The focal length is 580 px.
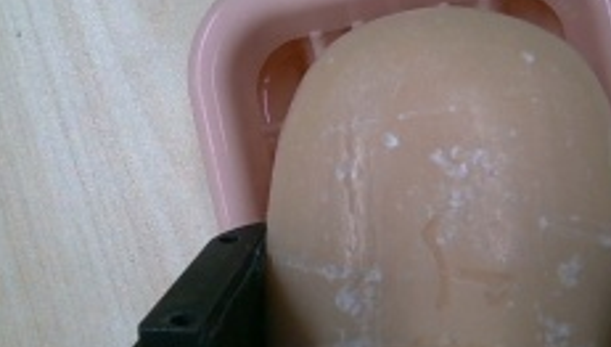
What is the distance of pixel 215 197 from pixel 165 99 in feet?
0.149

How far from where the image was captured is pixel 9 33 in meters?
0.152

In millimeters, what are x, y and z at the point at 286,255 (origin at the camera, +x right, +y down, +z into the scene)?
(-2, 11, 81)

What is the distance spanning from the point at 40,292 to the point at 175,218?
3.9 centimetres

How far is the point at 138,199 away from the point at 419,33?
0.091 meters

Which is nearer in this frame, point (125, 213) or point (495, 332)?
point (495, 332)

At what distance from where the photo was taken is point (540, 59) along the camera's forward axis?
0.078 meters

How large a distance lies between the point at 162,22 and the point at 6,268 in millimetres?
72

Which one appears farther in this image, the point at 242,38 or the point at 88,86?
the point at 88,86

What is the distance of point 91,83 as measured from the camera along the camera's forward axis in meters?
0.149

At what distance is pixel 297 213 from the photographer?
0.080 m

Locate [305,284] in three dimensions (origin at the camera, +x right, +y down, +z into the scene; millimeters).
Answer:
(0, 15, 78)

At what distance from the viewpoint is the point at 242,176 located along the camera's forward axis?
11.1 cm

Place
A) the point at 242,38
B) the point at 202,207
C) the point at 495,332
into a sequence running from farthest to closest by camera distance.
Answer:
the point at 202,207
the point at 242,38
the point at 495,332

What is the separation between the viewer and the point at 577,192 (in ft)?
0.239

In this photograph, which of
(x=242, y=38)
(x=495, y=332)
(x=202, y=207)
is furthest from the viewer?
(x=202, y=207)

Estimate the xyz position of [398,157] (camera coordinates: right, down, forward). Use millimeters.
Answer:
(12, -2, 74)

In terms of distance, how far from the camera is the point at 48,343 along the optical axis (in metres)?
0.150

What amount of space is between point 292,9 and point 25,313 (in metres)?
0.102

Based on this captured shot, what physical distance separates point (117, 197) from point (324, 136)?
3.34 inches

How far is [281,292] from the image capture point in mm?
81

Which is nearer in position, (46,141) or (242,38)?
(242,38)

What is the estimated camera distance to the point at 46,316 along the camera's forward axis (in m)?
0.150
